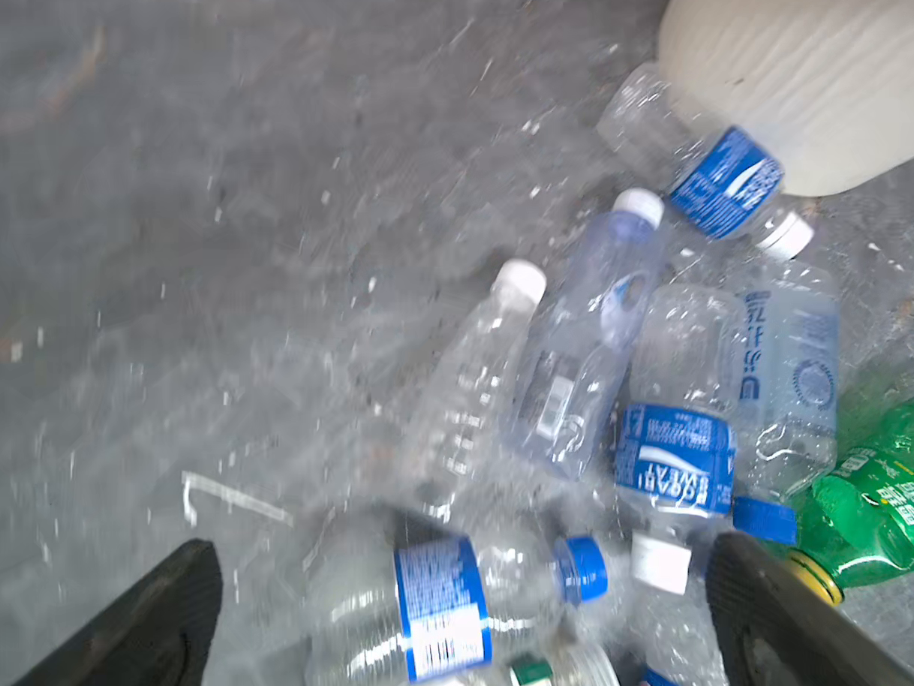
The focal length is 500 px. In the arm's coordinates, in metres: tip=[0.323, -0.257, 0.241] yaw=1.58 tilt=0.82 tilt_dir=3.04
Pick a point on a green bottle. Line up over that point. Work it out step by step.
Green bottle: pixel (891, 491)
Where the gripper would land: (418, 511)
Offset right in the picture ~ 0.268 m
Offset up in the picture ~ 0.008 m
Picture right, in the arm's axes = (cos(yaw), sin(yaw)) = (cos(1.58), sin(1.58)) = (-0.009, 1.000)
Picture up, in the arm's axes = (-sin(yaw), cos(yaw)) = (-1.000, -0.009)
Move = offset right * picture right + offset up * picture up = 0.268 * (-0.009, 1.000) + 0.008 * (-1.000, -0.009) = (-0.010, 0.268) m
Target = tip + move = (0.323, -0.257) + (-0.010, 0.268) = (0.313, 0.011) m
Distance to move = sqrt((-0.010)**2 + 0.268**2) = 0.268 m
Lined up to begin with (within 0.02 m)? 0.268 >= 0.02, so no
